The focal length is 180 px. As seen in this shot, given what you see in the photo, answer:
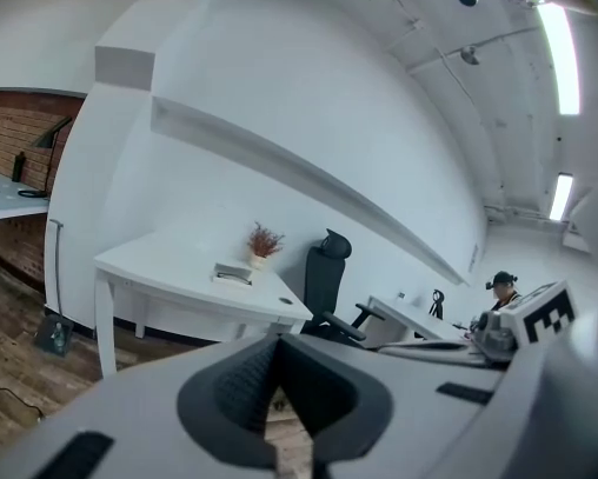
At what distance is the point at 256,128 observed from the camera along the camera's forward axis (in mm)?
871

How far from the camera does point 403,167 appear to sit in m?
1.435

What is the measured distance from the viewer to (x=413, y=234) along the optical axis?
1.653 meters

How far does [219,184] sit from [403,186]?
149.1cm

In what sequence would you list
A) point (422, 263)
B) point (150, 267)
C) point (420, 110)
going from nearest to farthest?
point (150, 267) < point (420, 110) < point (422, 263)

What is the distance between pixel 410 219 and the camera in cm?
156.3

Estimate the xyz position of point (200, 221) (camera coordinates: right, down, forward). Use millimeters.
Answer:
(-585, -110, 966)

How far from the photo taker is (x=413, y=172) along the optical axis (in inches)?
59.68

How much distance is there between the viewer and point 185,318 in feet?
3.177

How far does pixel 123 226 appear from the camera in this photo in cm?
75.7

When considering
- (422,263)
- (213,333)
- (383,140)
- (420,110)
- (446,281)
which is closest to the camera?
(213,333)

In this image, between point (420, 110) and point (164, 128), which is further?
point (420, 110)

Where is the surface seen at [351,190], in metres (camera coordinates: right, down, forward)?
(0.378, -0.356, 1.245)

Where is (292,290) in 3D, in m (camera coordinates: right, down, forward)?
(-0.046, 0.386, 1.316)

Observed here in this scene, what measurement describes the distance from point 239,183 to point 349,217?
877 millimetres

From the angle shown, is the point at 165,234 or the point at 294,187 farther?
the point at 294,187

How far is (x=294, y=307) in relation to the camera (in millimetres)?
692

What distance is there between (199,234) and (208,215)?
0.422 feet

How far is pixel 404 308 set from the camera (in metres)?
1.607

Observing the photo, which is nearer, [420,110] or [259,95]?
[259,95]

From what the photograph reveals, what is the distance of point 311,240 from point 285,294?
59.2cm

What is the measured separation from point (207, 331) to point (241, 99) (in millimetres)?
1477

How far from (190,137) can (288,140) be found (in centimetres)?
58.4
